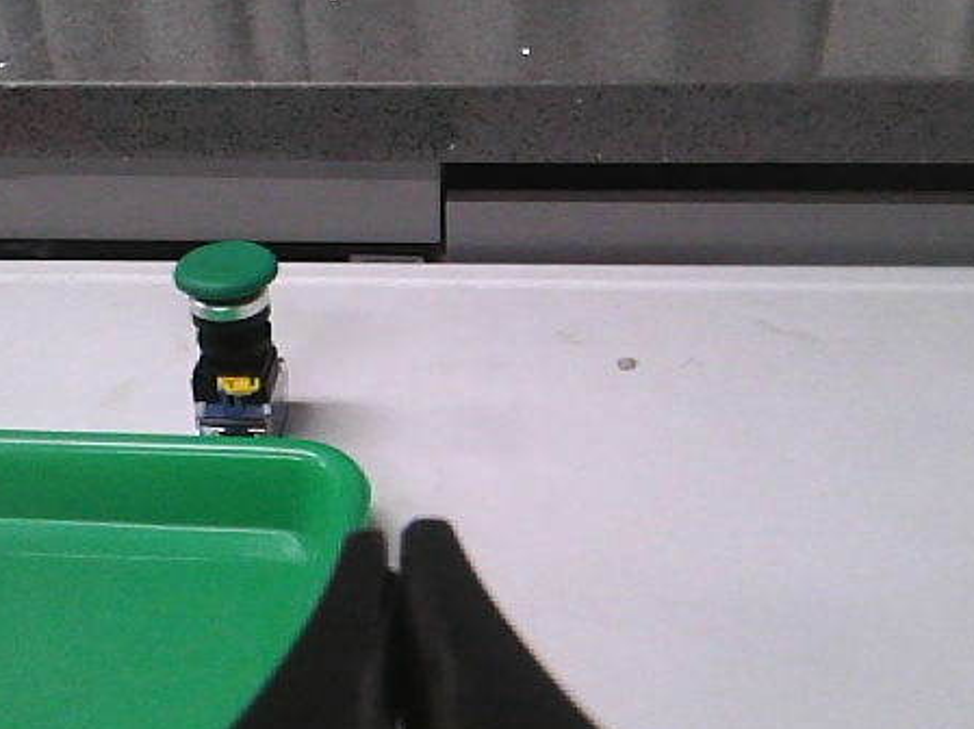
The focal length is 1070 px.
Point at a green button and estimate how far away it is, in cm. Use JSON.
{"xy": [224, 274], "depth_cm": 38.6}
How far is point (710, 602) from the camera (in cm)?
34.4
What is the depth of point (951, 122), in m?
0.478
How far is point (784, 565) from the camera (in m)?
0.357
